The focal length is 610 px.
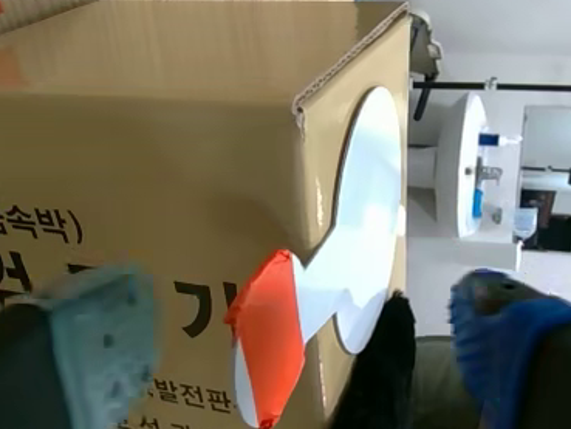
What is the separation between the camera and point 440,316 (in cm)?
241.9

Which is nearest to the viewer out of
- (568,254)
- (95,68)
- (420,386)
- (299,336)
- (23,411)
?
(23,411)

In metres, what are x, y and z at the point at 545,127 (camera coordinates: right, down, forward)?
(1.083, -0.365, 2.454)

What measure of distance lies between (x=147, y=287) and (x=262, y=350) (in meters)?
0.031

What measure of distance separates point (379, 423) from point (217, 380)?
4.6 cm

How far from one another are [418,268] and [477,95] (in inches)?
28.66

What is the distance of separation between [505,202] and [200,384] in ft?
8.011

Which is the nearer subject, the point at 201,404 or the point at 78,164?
the point at 78,164

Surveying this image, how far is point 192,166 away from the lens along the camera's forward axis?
0.412 ft

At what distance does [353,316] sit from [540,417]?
6.5 cm

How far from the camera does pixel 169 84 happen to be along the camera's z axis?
12.9cm

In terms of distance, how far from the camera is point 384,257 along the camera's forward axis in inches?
7.14

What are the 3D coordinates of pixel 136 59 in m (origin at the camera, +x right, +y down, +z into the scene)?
(-0.034, -0.036, 0.150)

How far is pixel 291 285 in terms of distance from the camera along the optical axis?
4.46 inches

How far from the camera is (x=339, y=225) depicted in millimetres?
138

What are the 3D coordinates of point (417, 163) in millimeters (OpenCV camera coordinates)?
(525, -203, 2397)

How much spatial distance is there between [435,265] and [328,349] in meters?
2.378

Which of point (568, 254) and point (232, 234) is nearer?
point (232, 234)

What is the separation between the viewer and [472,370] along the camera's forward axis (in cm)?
11.9

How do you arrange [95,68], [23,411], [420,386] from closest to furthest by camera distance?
[23,411]
[95,68]
[420,386]

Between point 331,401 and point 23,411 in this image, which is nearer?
point 23,411

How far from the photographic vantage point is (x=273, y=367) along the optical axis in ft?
0.356

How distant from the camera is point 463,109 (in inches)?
85.11
